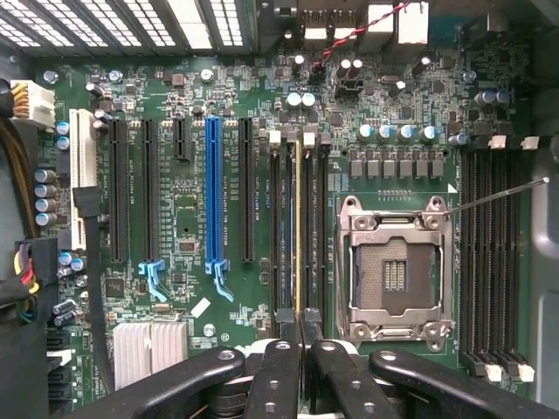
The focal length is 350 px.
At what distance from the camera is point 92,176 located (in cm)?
21.6

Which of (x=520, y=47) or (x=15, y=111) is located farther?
(x=520, y=47)

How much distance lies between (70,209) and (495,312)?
0.942 feet

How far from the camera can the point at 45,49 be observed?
211 mm

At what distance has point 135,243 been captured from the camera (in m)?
0.225

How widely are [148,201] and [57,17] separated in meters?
0.108

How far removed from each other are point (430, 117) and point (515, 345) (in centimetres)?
16.0

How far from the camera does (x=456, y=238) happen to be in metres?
0.227

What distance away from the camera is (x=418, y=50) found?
20.3 cm

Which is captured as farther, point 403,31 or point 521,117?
point 521,117

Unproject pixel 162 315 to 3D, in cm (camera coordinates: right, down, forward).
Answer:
(-7.6, 6.7, 22.6)

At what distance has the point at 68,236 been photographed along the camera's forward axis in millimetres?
221

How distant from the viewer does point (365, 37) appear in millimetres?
202

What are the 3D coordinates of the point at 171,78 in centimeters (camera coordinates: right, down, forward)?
(-6.9, -8.8, 22.2)

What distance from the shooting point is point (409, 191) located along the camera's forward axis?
0.225 m

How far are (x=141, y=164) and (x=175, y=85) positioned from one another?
0.056m
